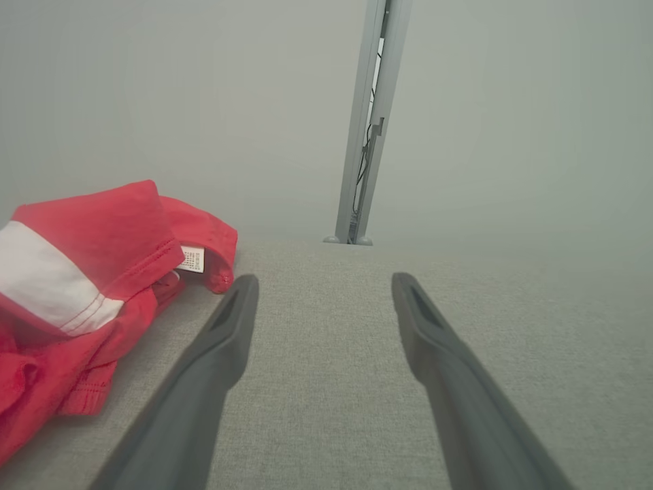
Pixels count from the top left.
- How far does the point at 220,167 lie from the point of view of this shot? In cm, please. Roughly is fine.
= 66
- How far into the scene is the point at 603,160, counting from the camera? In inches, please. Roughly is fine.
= 26
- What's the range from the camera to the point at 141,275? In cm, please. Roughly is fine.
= 23
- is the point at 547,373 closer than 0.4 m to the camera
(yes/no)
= yes
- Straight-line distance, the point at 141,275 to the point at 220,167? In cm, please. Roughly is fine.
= 47
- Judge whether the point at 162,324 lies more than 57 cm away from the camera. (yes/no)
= no
